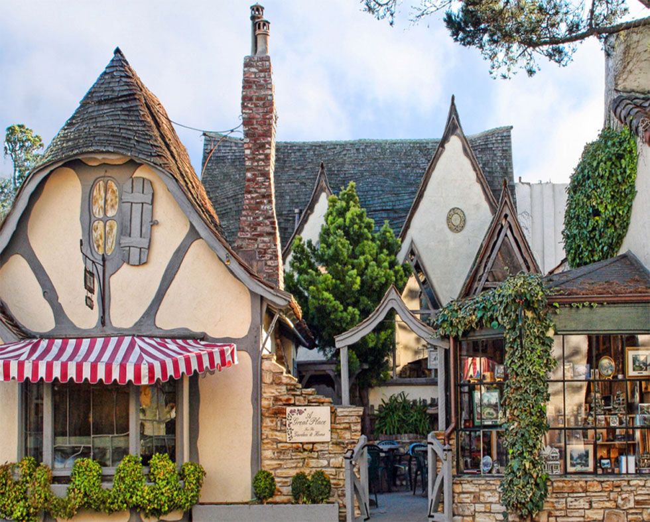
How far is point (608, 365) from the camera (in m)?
12.47
